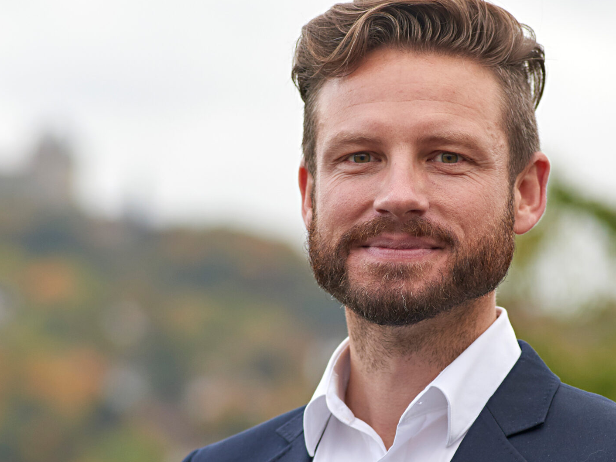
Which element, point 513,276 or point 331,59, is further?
point 513,276

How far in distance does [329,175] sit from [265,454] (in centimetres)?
66

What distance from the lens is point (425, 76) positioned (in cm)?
231

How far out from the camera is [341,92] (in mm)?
2374

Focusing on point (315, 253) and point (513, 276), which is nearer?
point (315, 253)

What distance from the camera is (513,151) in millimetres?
2393

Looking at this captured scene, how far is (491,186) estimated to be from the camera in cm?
231

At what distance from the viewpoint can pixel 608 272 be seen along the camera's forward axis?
1122cm

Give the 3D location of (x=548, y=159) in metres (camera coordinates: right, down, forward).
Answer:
(0.51, -0.15, 2.48)

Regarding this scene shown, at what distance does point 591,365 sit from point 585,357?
20cm

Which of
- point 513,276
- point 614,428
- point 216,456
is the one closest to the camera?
point 614,428

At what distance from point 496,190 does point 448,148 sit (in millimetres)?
138

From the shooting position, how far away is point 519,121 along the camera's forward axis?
243 cm

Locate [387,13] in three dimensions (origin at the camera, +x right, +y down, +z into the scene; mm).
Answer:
(161, -441, 2365)

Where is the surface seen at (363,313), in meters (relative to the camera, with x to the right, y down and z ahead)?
(0.11, 0.16, 2.27)

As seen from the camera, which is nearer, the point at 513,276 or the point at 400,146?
the point at 400,146

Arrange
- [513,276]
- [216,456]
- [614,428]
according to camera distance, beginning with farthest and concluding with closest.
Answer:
[513,276] > [216,456] > [614,428]

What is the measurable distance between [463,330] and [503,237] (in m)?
0.20

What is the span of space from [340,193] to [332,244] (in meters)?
0.10

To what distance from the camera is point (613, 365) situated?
36.0ft

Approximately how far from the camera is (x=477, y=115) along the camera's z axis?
232 centimetres

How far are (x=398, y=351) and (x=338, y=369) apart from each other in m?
0.20

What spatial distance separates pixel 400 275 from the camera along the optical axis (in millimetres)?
2234
